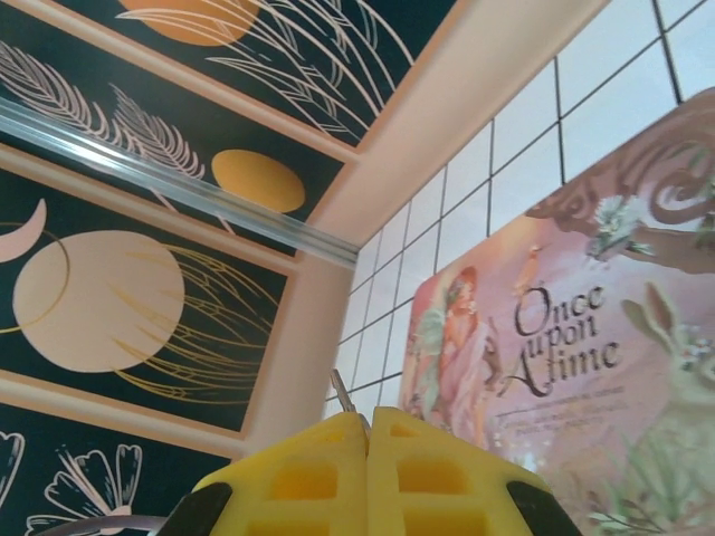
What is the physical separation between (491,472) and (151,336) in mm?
771

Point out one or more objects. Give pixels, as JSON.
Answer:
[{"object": "key", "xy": [341, 391]}]

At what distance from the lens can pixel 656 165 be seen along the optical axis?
0.191 m

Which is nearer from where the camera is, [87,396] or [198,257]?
[87,396]

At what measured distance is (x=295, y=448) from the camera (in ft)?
0.243

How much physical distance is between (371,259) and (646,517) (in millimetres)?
651

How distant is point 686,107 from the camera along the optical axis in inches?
7.35

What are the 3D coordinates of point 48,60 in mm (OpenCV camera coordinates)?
(-460, -316, 652)

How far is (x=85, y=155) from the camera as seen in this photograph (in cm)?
78.8

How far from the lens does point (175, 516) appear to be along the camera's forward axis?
0.186 ft

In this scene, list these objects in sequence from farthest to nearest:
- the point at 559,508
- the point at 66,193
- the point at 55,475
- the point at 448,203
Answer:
the point at 66,193 → the point at 55,475 → the point at 448,203 → the point at 559,508

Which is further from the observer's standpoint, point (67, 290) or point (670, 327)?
point (67, 290)

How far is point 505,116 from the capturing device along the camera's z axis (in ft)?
1.690

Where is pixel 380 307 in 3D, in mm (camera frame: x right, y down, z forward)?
(35, 52, 664)

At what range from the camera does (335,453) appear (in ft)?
0.235

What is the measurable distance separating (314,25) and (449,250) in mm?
316

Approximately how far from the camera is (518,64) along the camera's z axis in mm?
510

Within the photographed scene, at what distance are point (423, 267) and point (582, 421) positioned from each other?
40.0 centimetres
